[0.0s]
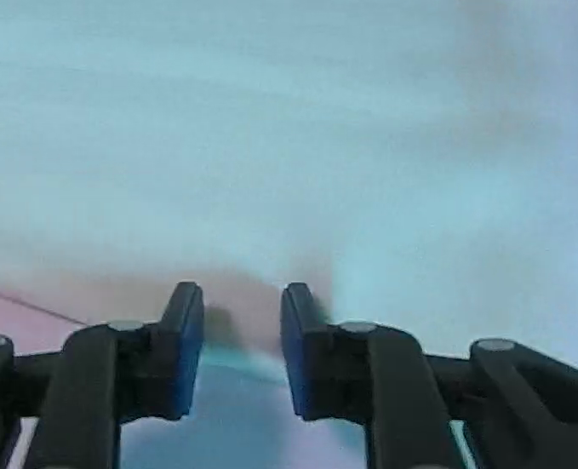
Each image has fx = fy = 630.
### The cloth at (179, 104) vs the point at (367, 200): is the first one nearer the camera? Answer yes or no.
No.

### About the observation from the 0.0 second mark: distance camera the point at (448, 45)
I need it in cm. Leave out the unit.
25.3

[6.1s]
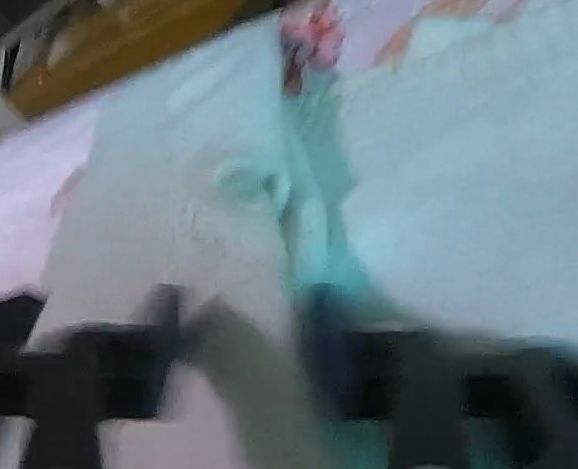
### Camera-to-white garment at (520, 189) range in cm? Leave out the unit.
15.0

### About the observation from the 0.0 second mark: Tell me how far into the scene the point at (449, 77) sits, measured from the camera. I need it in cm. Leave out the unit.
23.5

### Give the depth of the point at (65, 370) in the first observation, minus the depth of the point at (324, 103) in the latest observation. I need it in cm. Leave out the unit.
-15.1

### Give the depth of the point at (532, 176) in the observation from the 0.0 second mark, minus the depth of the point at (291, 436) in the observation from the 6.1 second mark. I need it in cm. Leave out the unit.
7.3

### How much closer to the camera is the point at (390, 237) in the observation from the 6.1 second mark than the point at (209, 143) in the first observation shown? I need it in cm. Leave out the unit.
2.7

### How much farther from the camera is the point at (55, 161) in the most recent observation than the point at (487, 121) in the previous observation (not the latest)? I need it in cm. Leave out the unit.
18.6

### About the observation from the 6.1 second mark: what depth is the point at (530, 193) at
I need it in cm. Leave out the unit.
14.8

